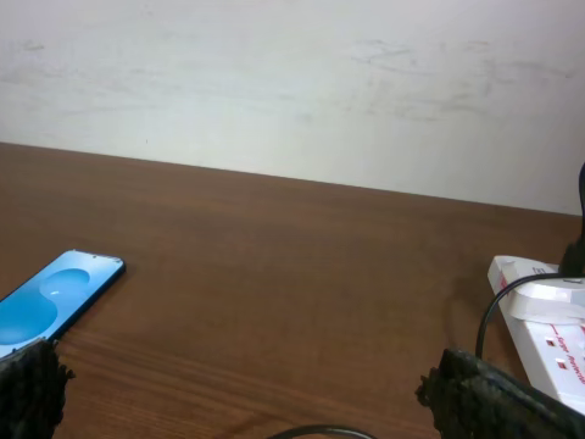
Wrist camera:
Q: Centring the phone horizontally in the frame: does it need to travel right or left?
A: right
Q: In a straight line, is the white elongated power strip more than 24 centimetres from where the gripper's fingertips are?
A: yep
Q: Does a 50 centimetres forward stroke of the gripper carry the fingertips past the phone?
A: yep
